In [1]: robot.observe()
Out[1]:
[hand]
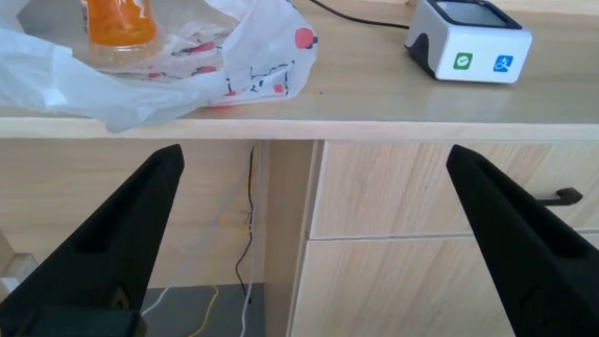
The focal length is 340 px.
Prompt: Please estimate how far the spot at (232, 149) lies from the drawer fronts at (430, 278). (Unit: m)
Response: Roughly 0.505 m in a straight line.

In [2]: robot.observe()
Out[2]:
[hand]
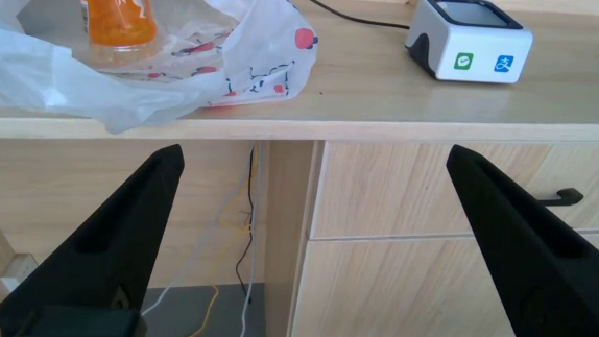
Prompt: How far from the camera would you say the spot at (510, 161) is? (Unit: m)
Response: The depth is 0.348 m.

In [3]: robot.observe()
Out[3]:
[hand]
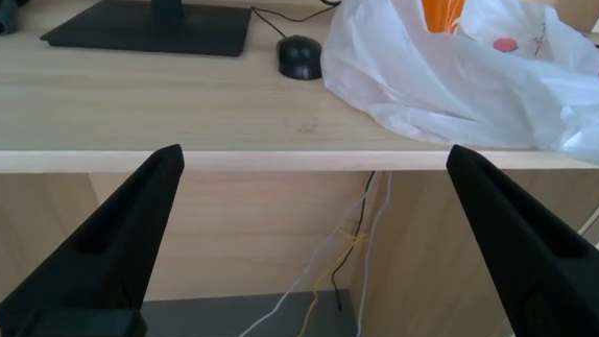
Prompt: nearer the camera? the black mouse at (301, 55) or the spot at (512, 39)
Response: The black mouse at (301, 55), by the look of it.

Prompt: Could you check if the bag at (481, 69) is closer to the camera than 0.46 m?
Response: yes

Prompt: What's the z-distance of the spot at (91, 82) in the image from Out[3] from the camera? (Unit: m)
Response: Around 0.312 m.

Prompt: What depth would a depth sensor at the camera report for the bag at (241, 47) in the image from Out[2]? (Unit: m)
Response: Roughly 0.281 m from the viewpoint.

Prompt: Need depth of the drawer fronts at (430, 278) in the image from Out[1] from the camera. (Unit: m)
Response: About 0.478 m from the camera.

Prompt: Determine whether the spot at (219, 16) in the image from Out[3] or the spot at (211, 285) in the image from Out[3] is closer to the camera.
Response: Closer: the spot at (219, 16) in the image from Out[3]

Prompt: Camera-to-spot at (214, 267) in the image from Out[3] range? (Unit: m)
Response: Its depth is about 1.017 m.

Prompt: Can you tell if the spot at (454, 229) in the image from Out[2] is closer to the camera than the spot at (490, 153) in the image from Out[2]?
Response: no

